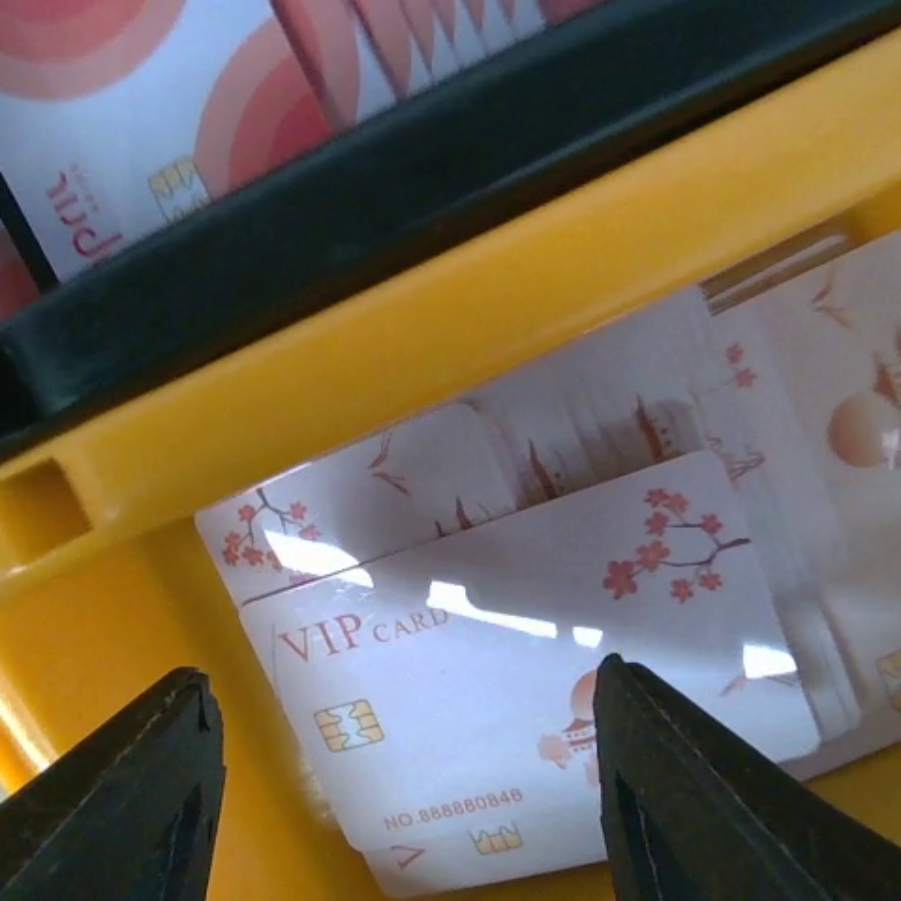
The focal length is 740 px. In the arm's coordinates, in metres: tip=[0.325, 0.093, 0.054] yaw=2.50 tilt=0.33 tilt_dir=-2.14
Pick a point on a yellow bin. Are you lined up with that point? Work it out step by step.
Yellow bin: pixel (61, 652)
Where the gripper would land: (411, 632)
Gap right in the image ≈ -0.050 m
Gap up in the image ≈ 0.002 m
Image right, in the arm's axes = (cos(yaw), sin(yaw)) = (cos(2.50), sin(2.50)) = (-0.801, 0.598)
Image up, in the arm's axes = (-sin(yaw), cos(yaw)) = (-0.598, -0.801)
Move = gap right × image right + gap up × image up = -0.050 × (-0.801, 0.598) + 0.002 × (-0.598, -0.801) = (0.039, -0.032) m
Goal = tip + move = (0.325, 0.093) + (0.039, -0.032) = (0.364, 0.061) m
Distance to move = √(0.039² + (-0.032)²) = 0.050 m
Lined up (within 0.02 m)? 0.050 ≥ 0.02, so no
